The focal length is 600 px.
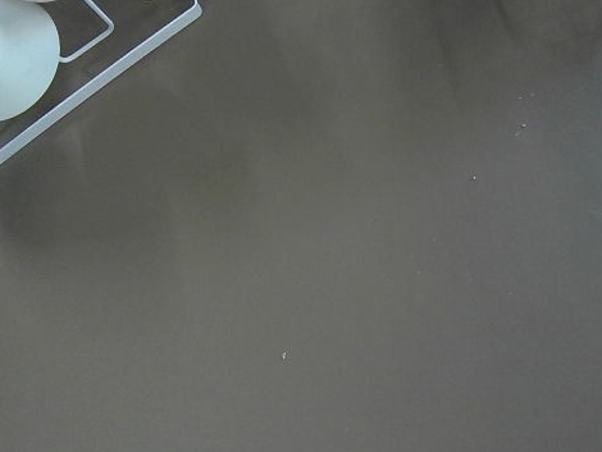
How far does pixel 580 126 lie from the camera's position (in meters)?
0.393

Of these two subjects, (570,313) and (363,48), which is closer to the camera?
(570,313)

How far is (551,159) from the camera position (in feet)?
1.290

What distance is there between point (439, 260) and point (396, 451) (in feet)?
0.411

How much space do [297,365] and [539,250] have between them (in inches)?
6.93

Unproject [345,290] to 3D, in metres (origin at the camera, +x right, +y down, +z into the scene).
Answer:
(0.029, 0.042, 0.396)

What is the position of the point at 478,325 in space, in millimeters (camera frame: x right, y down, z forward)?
(115, 65, 388)

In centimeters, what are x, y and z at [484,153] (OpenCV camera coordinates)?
(12.3, -4.9, 39.7)

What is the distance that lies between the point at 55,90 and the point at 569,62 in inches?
14.03

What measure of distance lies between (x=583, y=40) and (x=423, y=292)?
20.4cm

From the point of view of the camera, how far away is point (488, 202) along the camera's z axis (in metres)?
0.394

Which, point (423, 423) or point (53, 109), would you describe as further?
point (53, 109)

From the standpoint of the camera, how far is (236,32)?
0.417 m

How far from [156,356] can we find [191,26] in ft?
0.755

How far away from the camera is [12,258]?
1.361ft

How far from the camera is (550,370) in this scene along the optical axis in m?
0.382

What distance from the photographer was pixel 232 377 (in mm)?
397

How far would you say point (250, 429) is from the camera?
0.393m

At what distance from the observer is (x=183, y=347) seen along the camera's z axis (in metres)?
0.401

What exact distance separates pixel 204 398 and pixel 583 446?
0.244 m
